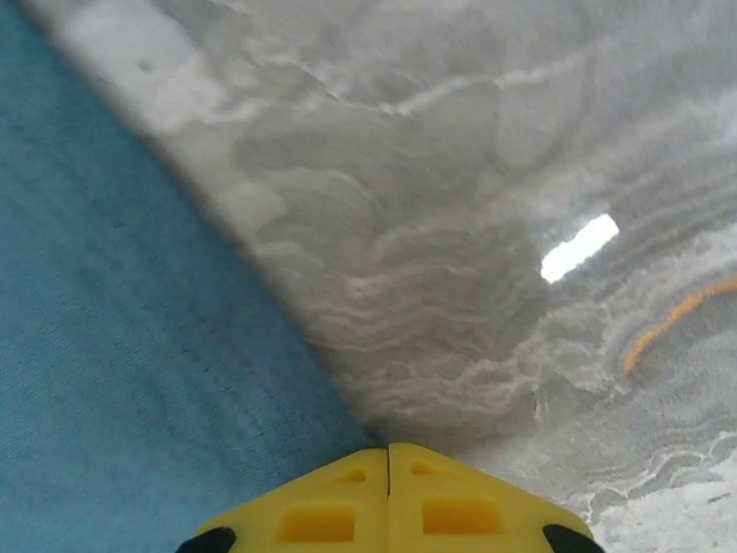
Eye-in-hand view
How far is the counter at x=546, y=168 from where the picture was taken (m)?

0.078

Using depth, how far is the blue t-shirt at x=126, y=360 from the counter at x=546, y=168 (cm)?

7.8

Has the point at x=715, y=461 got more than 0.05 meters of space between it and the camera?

yes

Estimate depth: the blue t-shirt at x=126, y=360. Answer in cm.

8.7

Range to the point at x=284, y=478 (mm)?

92

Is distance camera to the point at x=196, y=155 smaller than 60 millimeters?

no

